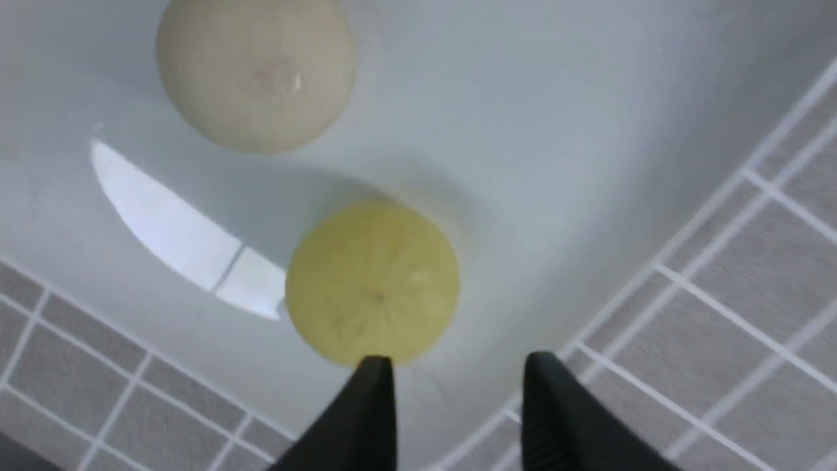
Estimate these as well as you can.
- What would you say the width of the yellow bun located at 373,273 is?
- 5.4 centimeters
